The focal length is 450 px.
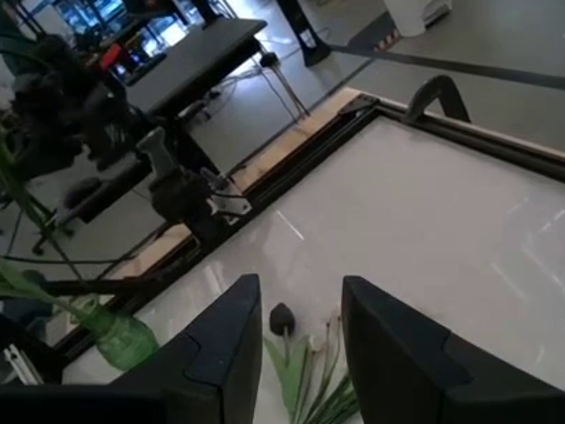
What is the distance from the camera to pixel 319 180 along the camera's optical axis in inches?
30.33

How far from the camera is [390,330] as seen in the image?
0.07m

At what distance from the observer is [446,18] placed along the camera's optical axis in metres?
2.94

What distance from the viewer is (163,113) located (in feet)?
3.78

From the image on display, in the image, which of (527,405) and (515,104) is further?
(515,104)

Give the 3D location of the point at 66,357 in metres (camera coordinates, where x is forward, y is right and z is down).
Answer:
(0.771, -0.382, 0.257)

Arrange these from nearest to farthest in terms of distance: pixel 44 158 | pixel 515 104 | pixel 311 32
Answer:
pixel 44 158
pixel 515 104
pixel 311 32

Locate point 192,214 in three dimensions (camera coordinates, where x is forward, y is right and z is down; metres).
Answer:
(0.767, -0.155, 0.005)

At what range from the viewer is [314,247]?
2.137ft

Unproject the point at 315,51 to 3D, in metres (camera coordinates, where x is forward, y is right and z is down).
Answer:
(3.582, 0.259, -1.271)

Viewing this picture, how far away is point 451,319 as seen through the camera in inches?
17.98

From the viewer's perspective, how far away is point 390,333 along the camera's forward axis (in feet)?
0.24

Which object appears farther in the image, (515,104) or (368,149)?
(515,104)

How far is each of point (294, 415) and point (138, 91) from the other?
3.896ft

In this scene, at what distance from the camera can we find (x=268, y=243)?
0.72 m

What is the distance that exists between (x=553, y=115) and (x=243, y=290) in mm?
2086

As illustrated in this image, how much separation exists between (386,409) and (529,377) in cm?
2.6

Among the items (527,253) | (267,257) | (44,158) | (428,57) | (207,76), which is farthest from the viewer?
(428,57)

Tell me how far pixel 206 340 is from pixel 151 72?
159.2 centimetres

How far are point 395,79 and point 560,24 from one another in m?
0.84

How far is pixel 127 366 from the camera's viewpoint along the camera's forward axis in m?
0.62

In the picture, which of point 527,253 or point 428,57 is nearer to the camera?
point 527,253

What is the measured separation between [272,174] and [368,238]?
288 millimetres
